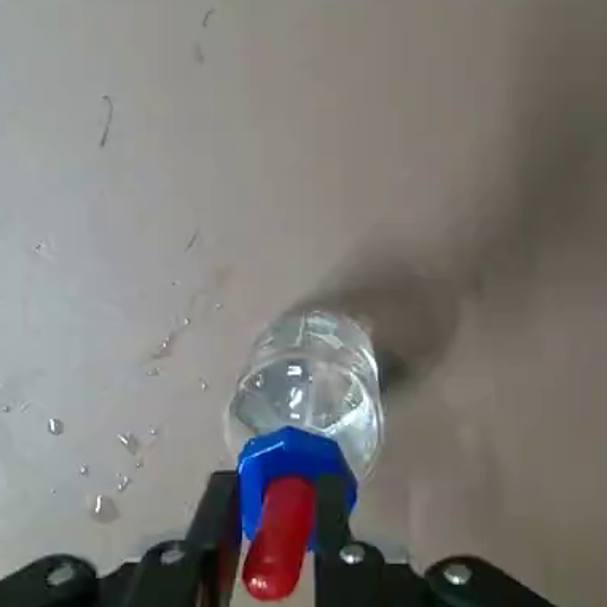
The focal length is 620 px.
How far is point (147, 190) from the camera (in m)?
0.26
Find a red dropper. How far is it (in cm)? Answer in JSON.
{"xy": [271, 571], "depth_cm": 13.8}
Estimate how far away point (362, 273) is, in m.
0.26
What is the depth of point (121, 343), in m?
0.27
